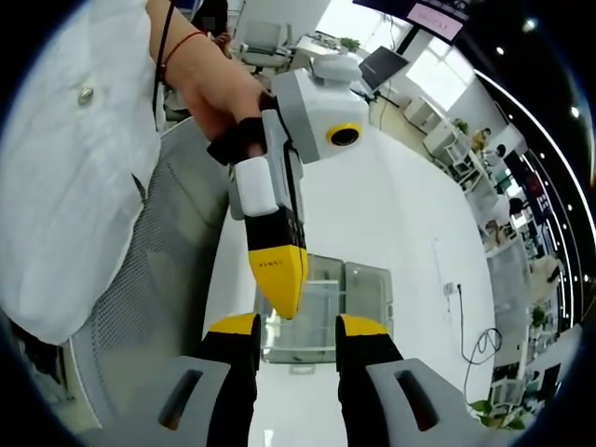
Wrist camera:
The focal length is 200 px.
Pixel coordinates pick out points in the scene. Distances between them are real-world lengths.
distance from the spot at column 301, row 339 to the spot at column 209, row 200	10.6 inches
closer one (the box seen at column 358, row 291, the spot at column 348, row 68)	the spot at column 348, row 68
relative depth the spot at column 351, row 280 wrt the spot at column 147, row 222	5.6 inches
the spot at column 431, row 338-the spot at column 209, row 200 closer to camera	the spot at column 209, row 200
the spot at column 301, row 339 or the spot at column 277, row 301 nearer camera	the spot at column 277, row 301
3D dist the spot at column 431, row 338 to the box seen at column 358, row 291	11.3 inches
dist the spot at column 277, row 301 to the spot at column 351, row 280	9.2 inches
